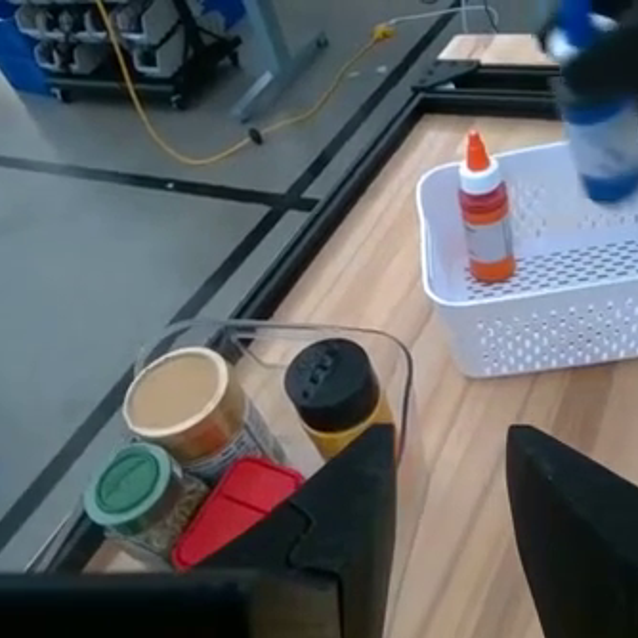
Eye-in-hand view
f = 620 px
The straight-line distance between the basket located at <585, 268> and the orange-capped bottle located at <488, 207> is 99 mm.
The true length of the orange-capped bottle located at <488, 207>, not its pixel size, is 114 mm.
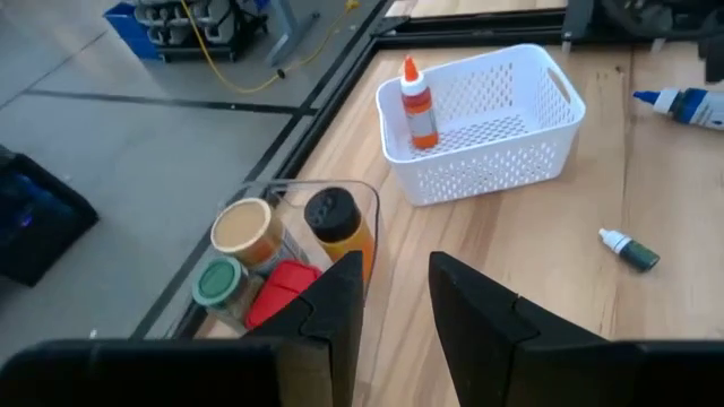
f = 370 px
The true length of the orange-red bottle located at <419, 102>, not its pixel size, is 115 mm.
